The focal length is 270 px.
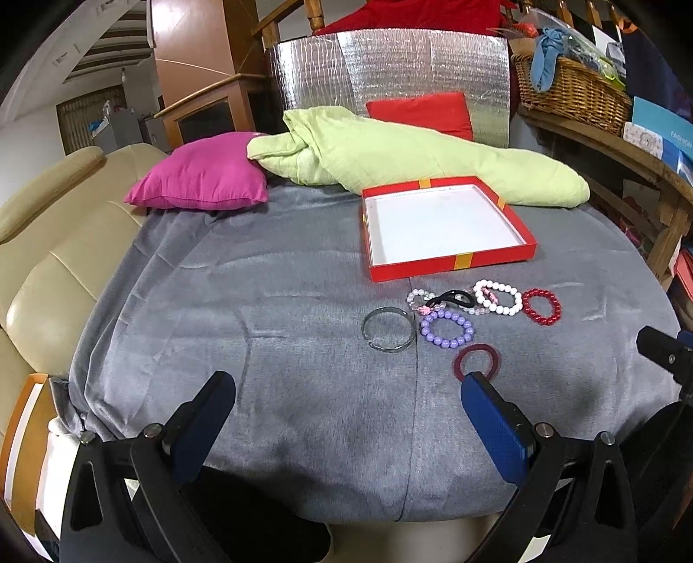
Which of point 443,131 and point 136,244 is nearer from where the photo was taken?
point 136,244

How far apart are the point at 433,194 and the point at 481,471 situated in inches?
20.56

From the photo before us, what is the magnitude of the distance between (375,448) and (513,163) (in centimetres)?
64.0

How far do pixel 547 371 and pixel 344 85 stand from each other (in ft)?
3.826

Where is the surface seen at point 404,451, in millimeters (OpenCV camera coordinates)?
(55, 145, 216)

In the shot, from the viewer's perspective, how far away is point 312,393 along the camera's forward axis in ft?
0.863

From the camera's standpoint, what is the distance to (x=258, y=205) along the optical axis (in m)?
0.634

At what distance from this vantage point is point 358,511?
0.689 ft

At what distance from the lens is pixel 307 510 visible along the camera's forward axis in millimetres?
212

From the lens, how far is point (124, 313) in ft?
1.319

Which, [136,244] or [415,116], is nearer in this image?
[136,244]

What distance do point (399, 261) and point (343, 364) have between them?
0.186 metres

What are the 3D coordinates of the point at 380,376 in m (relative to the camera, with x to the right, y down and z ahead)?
(0.036, 0.082, 0.266)

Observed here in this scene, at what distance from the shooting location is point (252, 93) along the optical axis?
0.782 metres

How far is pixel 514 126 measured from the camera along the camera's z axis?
2.758 feet

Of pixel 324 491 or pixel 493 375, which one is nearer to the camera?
pixel 324 491

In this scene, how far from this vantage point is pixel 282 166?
569 millimetres

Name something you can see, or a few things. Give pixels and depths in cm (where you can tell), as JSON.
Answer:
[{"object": "pink cushion", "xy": [202, 178], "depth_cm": 54.6}, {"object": "black hair tie", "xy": [451, 297]}, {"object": "red bead bracelet", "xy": [542, 306]}, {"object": "red cushion", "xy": [422, 113], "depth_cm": 83.6}, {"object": "beige sofa", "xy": [48, 243]}, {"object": "silver bangle", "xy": [386, 328]}]
